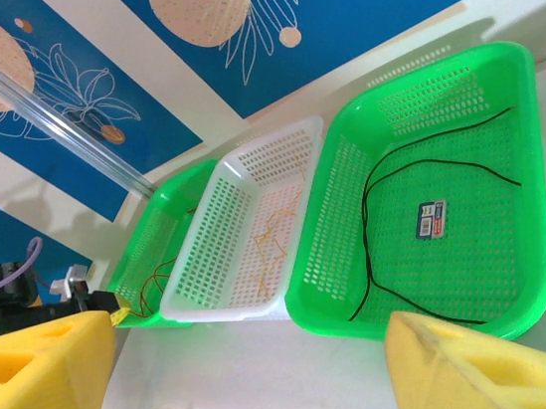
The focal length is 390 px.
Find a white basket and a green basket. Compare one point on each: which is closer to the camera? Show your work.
White basket: pixel (232, 268), depth ≈ 71.3 cm
Green basket: pixel (488, 271), depth ≈ 41.1 cm
Comparison: 41.1 < 71.3
Closer: green basket
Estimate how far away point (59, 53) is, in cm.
76.0
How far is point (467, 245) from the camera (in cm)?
44.2
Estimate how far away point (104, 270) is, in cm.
92.4
